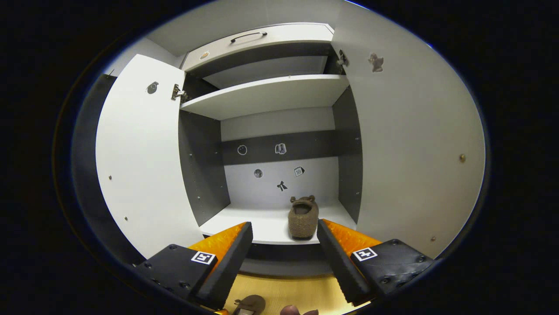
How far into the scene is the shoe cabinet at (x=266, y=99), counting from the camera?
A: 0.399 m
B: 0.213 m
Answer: A
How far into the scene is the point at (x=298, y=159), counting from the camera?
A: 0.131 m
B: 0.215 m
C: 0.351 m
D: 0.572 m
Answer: D
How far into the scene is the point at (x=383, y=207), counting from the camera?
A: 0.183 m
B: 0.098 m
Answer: A
